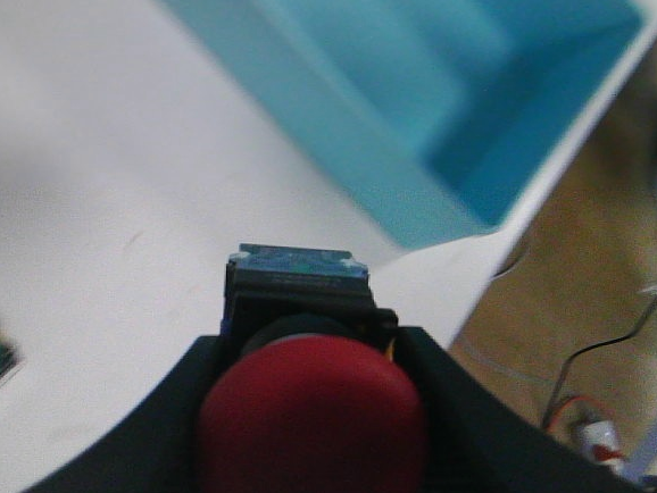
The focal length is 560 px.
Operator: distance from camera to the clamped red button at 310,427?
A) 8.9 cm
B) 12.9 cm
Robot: A)
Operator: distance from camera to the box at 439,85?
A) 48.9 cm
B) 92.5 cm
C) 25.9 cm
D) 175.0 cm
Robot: A)
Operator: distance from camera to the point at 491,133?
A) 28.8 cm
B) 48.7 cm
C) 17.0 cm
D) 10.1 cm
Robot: B)
